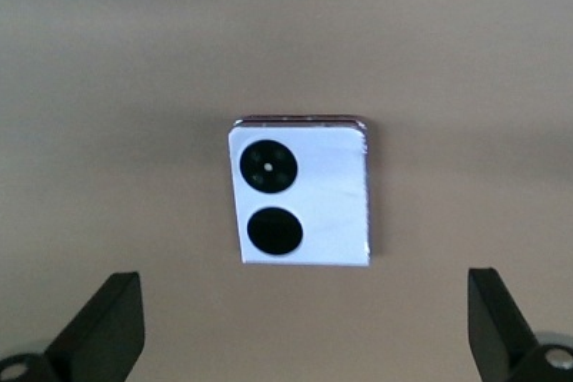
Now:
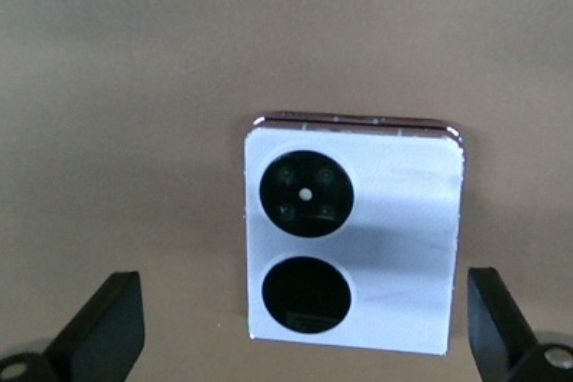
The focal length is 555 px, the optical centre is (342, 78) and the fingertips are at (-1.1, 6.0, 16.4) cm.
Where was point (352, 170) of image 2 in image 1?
[295, 150]
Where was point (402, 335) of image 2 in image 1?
[337, 253]
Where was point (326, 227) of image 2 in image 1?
[283, 186]
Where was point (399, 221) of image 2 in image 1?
[327, 180]
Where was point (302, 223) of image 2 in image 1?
[268, 185]
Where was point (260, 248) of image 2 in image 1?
[244, 202]
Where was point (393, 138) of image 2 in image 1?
[318, 129]
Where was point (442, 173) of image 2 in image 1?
[350, 149]
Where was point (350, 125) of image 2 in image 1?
[293, 122]
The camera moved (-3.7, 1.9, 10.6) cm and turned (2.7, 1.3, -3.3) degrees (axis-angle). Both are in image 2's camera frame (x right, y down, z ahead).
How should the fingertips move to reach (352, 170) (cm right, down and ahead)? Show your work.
Match in image 1: (295, 150)
Lens distortion: small
Corrected for the turn = (295, 150) rotated by (-2.7, -1.3, 3.3) degrees = (277, 174)
Parallax in x = 277 - 352 = -75 px
Pixels from centre = 277 - 342 = -65 px
Depth = (focal length * move right - pixels from centre * move ahead) / parallax = (555 * (-3.7) - (-65) * 10.6) / (-75) = (-2053.5 - (-689)) / (-75) = -1364.5 / (-75) = 18.2 cm
Right of the camera = (x - centre x) * depth / focal length = (352 - 342) * 18.2 / 555 = 0.3 cm
Down from the camera = (y - centre y) * depth / focal length = (170 - 78) * 18.2 / 555 = 3.0 cm
Offset = (right, down, depth) - fingertips = (0.3, 3.0, 18.2) - (-1.1, 6.0, 16.4) = (1.4, -3.0, 1.8) cm
Between the fingers? no
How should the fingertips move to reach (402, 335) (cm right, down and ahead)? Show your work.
Match in image 1: (337, 253)
Lens distortion: small
Corrected for the turn = (337, 253) rotated by (-2.7, -1.3, 3.3) degrees = (313, 281)
Parallax in x = 313 - 402 = -89 px
Pixels from centre = 313 - 342 = -29 px
Depth = (focal length * move right - pixels from centre * move ahead) / parallax = (555 * (-3.7) - (-29) * 10.6) / (-89) = (-2053.5 - (-307.4)) / (-89) = -1746.1 / (-89) = 19.6 cm
Right of the camera = (x - centre x) * depth / focal length = (402 - 342) * 19.6 / 555 = 2.1 cm
Down from the camera = (y - centre y) * depth / focal length = (335 - 78) * 19.6 / 555 = 9.1 cm
Offset = (right, down, depth) - fingertips = (2.1, 9.1, 19.6) - (-1.1, 6.0, 16.4) = (3.2, 3.1, 3.2) cm
Between the fingers? no
